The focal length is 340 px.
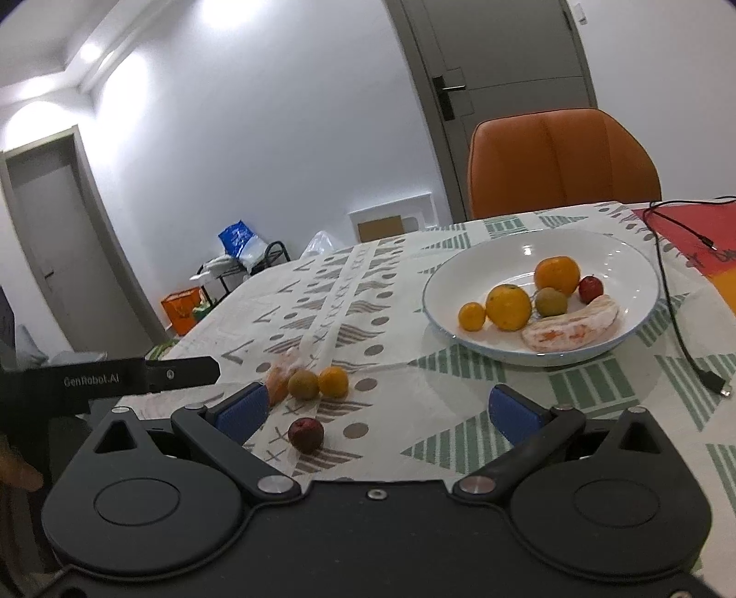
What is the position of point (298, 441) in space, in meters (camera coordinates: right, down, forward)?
(-0.055, 0.096, 0.222)

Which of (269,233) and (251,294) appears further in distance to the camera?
(269,233)

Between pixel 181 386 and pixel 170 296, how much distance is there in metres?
2.679

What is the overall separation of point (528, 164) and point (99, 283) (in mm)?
2856

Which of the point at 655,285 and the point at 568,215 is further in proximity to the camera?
the point at 568,215

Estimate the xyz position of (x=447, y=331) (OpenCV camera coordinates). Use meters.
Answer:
(0.049, 0.019, 0.239)

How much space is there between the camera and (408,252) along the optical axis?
1.627 ft

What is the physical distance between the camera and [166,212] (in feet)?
6.894

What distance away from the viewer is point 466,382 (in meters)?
0.242

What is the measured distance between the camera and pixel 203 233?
2123 millimetres

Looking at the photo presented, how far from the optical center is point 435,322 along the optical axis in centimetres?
25.4

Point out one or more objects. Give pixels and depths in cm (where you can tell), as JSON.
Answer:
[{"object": "small red fruit", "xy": [590, 289], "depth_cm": 25.3}, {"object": "black cable", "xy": [676, 322]}, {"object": "dark red fruit", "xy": [306, 435], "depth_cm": 22.2}, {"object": "white plate", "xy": [465, 272], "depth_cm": 33.6}, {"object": "green fruit", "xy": [302, 385], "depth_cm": 27.2}, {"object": "peeled pomelo segment", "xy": [571, 324], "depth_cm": 21.6}]

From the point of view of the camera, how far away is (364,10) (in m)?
1.248

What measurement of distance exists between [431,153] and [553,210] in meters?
1.260

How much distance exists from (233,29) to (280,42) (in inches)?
14.13

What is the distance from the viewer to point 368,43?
1.345 metres

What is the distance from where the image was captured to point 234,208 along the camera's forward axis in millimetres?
1980
